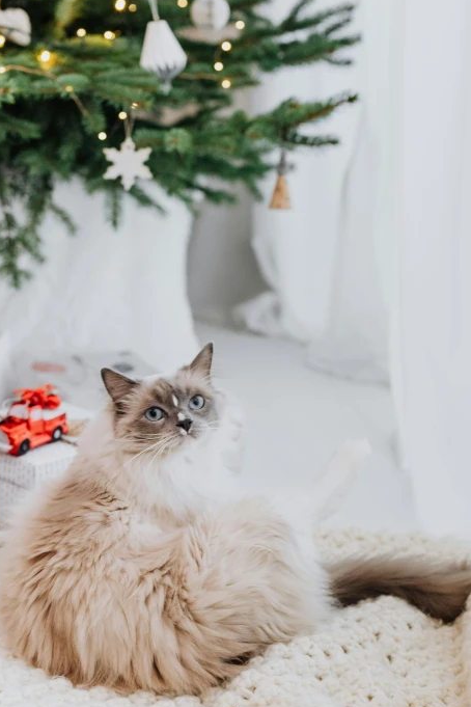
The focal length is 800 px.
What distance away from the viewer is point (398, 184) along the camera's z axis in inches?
65.2

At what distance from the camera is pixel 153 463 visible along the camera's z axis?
0.92 meters

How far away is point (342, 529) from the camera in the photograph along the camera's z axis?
1317 mm

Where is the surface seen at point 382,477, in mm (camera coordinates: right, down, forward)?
(322, 271, 1757)

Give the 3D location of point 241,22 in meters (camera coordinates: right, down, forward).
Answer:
(0.01, -0.78, 1.90)

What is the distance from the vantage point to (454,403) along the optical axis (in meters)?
1.59

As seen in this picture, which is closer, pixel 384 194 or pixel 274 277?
pixel 384 194

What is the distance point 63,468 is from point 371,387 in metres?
1.24

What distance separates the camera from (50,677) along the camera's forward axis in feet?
2.95

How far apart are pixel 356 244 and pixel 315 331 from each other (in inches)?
13.4

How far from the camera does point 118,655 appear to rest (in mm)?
863

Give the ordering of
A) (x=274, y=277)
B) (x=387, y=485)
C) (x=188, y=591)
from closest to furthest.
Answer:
(x=188, y=591) < (x=387, y=485) < (x=274, y=277)

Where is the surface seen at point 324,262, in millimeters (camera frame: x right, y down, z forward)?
(285, -293, 2574)

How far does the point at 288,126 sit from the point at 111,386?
0.93 meters

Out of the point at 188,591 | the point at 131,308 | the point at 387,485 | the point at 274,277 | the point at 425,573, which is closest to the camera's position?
the point at 188,591

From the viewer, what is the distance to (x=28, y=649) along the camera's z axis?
91 centimetres

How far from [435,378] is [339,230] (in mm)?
876

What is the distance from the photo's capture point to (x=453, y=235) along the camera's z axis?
5.32ft

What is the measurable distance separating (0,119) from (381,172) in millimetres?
1065

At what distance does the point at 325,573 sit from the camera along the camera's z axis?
97 cm

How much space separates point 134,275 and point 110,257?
78mm

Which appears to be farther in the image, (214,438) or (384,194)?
(384,194)

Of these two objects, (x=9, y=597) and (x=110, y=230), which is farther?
(x=110, y=230)
